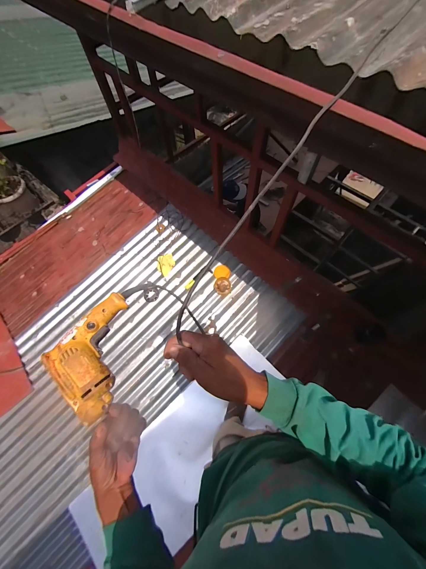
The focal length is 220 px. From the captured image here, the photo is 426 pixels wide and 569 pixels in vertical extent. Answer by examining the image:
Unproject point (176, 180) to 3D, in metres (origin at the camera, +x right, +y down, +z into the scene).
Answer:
(-0.343, -0.984, 2.123)

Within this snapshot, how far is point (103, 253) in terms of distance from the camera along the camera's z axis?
193.3cm

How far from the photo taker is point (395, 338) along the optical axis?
1.30 meters

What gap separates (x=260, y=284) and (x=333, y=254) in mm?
1211

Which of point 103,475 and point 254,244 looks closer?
point 103,475

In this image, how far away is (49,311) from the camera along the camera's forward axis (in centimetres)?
185.2

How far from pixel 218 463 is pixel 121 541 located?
0.20 metres

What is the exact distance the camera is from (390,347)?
130.7 centimetres

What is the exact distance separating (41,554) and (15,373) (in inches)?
43.48

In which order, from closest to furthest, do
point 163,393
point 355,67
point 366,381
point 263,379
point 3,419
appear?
point 263,379, point 355,67, point 366,381, point 163,393, point 3,419

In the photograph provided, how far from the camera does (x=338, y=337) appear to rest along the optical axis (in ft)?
4.63

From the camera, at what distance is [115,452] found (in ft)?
1.24

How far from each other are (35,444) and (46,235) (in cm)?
165.0

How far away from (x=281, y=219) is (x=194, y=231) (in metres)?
0.82

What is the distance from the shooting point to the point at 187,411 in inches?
57.39

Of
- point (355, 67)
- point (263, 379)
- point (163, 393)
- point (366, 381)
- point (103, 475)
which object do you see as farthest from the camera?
point (163, 393)

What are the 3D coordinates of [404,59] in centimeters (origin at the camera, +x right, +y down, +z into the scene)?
(34.9, -41.1, 41.0)

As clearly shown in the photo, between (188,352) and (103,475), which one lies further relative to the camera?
(103,475)

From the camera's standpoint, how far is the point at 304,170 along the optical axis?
3.214ft

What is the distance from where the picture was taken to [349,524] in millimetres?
203

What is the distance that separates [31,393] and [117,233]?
142.4 centimetres

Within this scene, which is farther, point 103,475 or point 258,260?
point 258,260

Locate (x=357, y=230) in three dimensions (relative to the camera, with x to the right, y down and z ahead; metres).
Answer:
(1.411, -0.521, 2.191)
